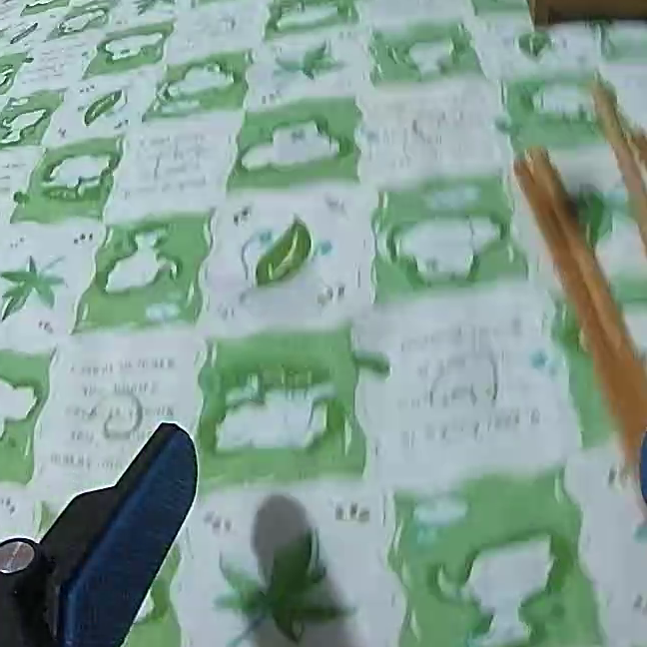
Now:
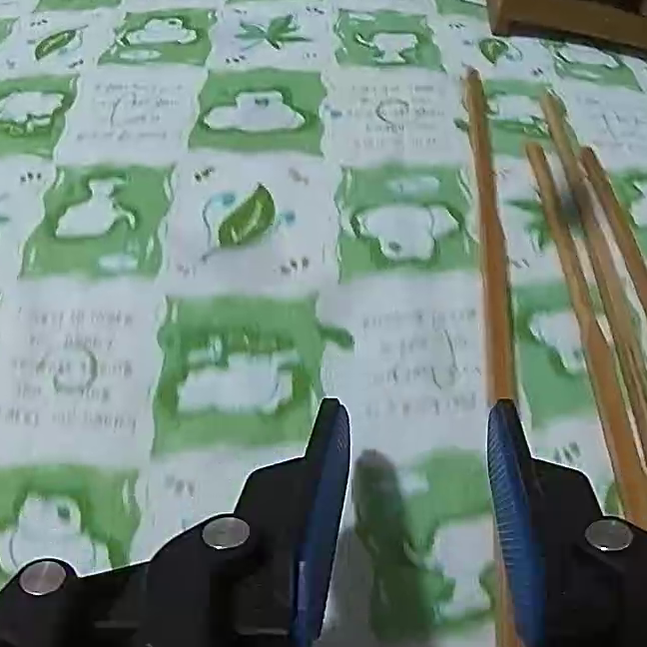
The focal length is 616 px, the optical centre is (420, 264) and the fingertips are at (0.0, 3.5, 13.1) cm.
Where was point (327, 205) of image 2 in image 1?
[364, 230]
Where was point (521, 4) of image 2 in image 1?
out of view
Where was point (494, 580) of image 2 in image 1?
[537, 610]
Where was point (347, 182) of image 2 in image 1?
[384, 203]
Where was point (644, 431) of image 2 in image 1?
out of view
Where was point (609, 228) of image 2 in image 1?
out of view
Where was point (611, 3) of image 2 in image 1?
out of view
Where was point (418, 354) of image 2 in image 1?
[457, 375]
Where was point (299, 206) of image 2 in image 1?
[335, 234]
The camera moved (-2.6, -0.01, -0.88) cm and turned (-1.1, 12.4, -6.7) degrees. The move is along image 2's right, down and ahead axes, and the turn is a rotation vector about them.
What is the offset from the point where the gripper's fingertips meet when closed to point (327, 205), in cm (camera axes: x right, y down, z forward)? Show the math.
In image 1: (364, 230)
Lens distortion: small
With the camera's turn undone = (364, 230) rotated by (1.1, -12.4, 6.7) degrees = (230, 202)
Parallax in x = 230 - 327 = -97 px
Pixels from centre = 230 - 420 = -190 px
Depth = (focal length × move right - pixels from centre × move ahead) / parallax = (616 × (-2.6) - (-190) × (-0.88)) / (-97) = (-1601.6 - 167.2) / (-97) = -1768.8 / (-97) = 18.2 cm
Right of the camera = (x - centre x) × depth / focal length = (327 - 420) × 18.2 / 616 = -2.7 cm
Down from the camera = (y - centre y) × depth / focal length = (205 - 264) × 18.2 / 616 = -1.7 cm
From the fingertips = (right, down, depth) - fingertips = (-2.7, -1.7, 18.2) - (0.0, 3.5, 13.1) = (-2.7, -5.2, 5.1) cm
Between the fingers? no
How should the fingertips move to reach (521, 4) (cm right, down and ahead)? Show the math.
In image 1: out of view, so can't triangulate
Depth by eye ≈ 25.3 cm
Right of the camera ≈ 4.5 cm
Down from the camera ≈ -11.6 cm
From the fingertips = (right, down, depth) - fingertips = (4.5, -11.6, 25.3) - (0.0, 3.5, 13.1) = (4.5, -15.1, 12.2) cm
Between the fingers? no
